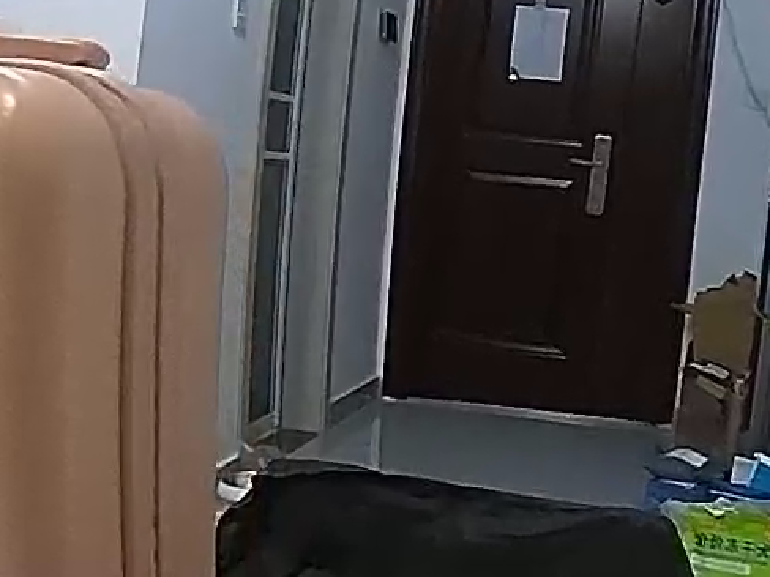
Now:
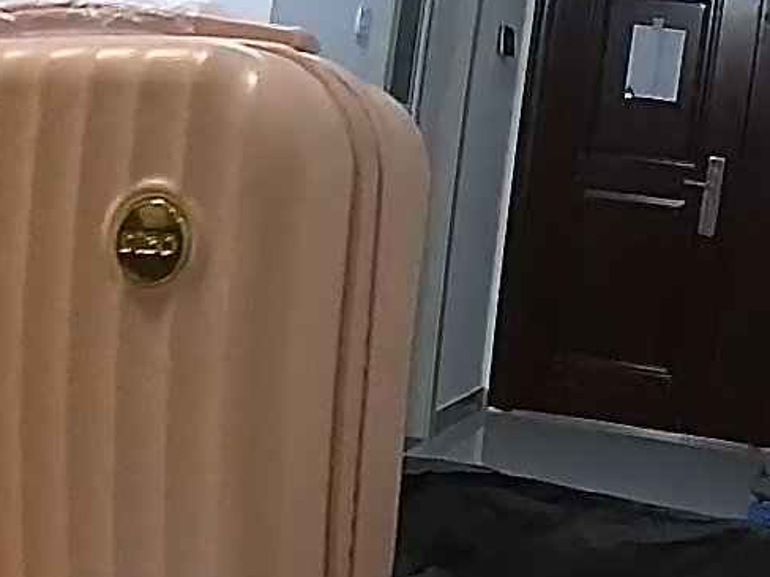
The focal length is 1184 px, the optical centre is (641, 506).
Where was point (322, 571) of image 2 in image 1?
out of view
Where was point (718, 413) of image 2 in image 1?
[613, 392]
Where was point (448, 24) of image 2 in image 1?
[329, 12]
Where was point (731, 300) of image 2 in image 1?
[621, 277]
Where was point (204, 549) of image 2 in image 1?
out of view
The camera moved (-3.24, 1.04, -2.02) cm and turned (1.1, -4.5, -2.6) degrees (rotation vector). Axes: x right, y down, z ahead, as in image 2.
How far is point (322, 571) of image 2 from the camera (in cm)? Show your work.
Same point in image 1: out of view, so can't triangulate
Estimated depth ≈ 38.0 cm
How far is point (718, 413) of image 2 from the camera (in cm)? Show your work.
Same point in image 1: (613, 392)
Lens distortion: small
With the camera's turn undone = (613, 392) rotated by (-1.1, 4.5, 2.6) degrees = (711, 416)
Disparity in x = 711 − 718 = -7 px, too small to triangulate
Estimated depth ≈ 466.2 cm
